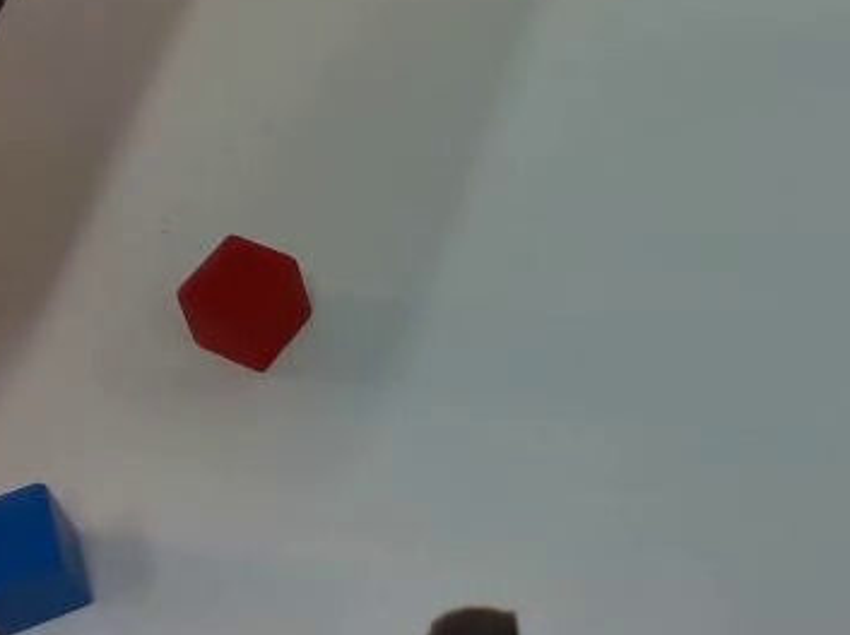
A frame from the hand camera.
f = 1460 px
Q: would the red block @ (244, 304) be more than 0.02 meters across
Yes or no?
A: Yes
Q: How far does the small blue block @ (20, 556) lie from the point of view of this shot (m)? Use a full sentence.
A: From where the picture was taken, the small blue block @ (20, 556) is about 0.417 meters away.
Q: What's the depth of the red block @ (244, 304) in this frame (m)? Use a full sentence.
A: The red block @ (244, 304) is at a depth of 0.479 meters.
